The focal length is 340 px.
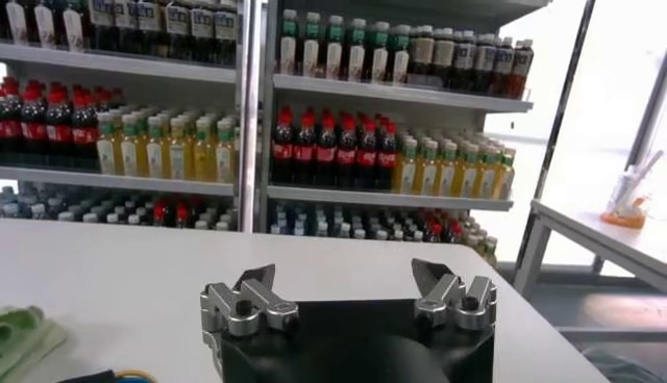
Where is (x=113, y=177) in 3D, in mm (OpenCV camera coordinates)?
(-714, -50, 1079)

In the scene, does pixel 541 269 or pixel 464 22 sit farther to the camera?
pixel 541 269

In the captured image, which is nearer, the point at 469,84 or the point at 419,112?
the point at 469,84

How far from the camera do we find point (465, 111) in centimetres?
152.1

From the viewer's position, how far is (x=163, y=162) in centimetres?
110.6

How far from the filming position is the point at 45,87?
3.803 ft

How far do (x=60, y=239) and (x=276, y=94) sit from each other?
867 mm

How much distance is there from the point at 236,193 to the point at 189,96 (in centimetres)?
52.9

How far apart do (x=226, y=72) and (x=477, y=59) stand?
826mm

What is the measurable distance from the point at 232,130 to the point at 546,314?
5.946 ft

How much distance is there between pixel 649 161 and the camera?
0.88 meters

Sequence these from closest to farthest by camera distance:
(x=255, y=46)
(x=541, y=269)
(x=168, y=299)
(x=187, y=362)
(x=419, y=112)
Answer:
(x=187, y=362) < (x=168, y=299) < (x=255, y=46) < (x=419, y=112) < (x=541, y=269)

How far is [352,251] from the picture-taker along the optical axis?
23.64 inches

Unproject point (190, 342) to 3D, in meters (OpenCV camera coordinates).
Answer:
(-0.157, 0.160, 0.362)

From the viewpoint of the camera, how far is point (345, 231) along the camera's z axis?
1.22 meters

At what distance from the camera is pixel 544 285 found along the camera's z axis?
2096 mm

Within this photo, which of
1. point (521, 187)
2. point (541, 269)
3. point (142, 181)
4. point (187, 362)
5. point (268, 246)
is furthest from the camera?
point (541, 269)

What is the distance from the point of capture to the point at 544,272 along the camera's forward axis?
2.08 metres

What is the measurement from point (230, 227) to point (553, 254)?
1945 mm

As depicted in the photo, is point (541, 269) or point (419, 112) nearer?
point (419, 112)

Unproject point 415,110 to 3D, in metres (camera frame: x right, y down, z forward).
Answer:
(0.341, -0.358, 1.485)

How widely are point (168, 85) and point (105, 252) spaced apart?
1.01 metres

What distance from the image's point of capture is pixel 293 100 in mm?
1380
